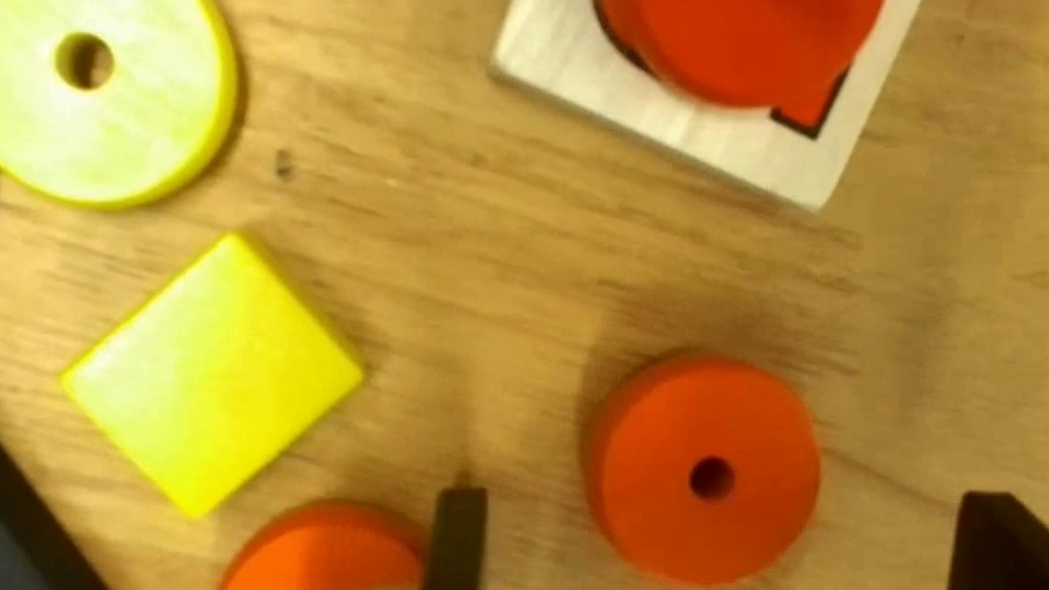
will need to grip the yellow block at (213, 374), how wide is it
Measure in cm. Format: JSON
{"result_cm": 3.4}
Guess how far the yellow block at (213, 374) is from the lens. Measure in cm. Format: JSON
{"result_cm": 15.2}
